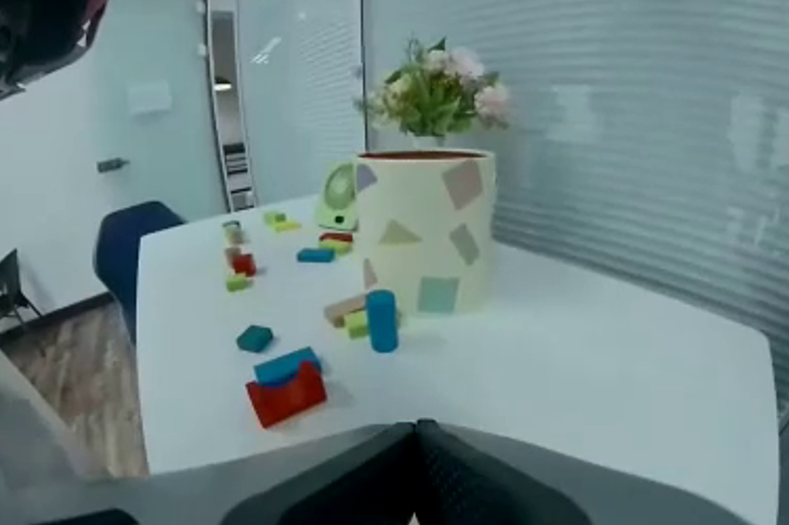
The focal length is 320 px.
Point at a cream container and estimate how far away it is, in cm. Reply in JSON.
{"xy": [427, 232], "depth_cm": 34.1}
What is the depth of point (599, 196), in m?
0.490
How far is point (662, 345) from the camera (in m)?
0.315
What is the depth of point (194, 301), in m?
0.426
